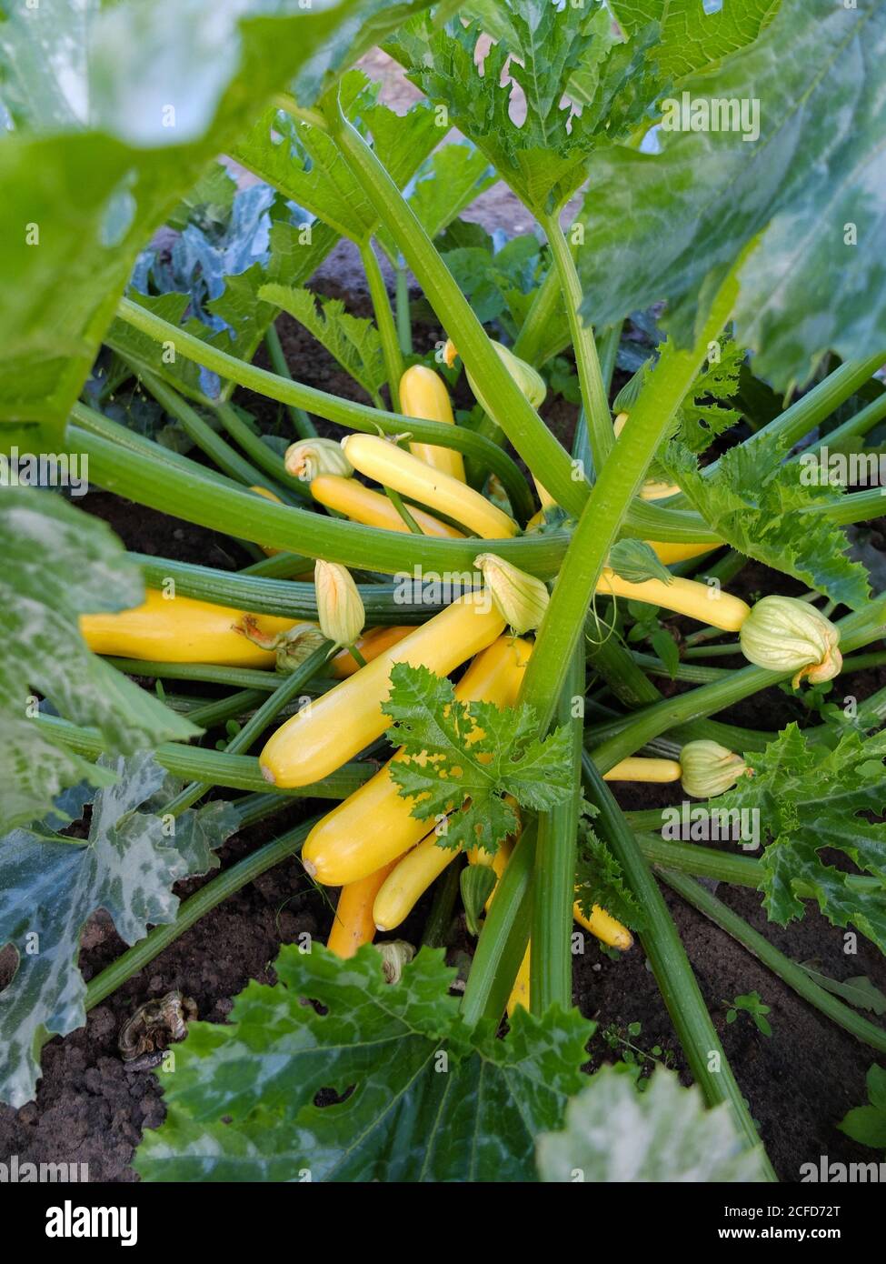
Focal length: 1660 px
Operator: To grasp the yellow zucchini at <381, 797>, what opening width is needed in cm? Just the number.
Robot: 4.0
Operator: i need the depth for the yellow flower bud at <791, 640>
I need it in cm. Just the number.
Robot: 95.8
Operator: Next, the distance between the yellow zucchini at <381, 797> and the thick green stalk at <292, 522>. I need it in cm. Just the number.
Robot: 20.4
